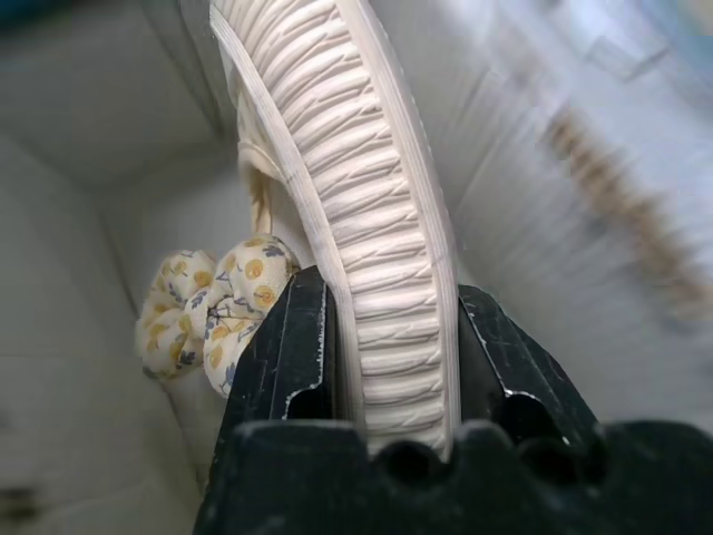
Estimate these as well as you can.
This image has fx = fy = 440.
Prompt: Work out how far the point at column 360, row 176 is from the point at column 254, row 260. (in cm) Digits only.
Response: 5.9

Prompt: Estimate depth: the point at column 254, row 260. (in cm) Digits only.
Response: 12.3

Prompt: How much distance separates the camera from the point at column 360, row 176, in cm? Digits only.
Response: 7.4

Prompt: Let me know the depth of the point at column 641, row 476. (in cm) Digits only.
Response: 5.8

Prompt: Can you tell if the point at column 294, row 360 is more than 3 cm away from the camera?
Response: yes

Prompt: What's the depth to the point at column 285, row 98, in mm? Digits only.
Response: 79

